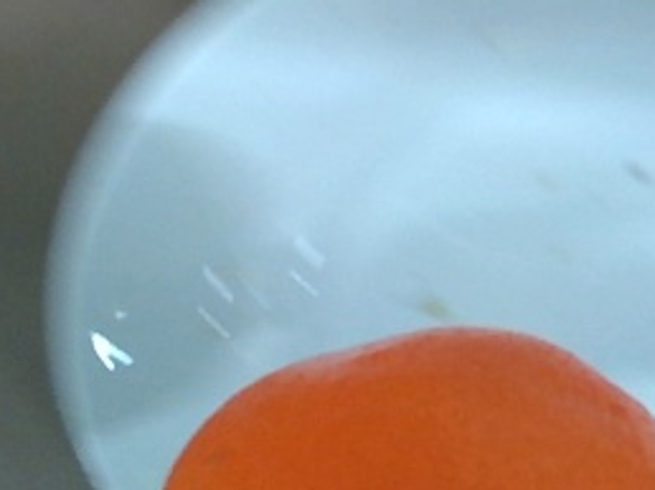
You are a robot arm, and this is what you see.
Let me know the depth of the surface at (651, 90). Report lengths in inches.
roughly 8.1in
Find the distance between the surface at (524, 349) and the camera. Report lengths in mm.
roughly 129mm
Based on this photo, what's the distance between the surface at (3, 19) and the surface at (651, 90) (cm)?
roughly 14.0cm
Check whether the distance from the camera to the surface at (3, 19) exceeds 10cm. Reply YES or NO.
YES
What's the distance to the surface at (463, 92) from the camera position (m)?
roughly 0.210m
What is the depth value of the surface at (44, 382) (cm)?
roughly 27.3cm
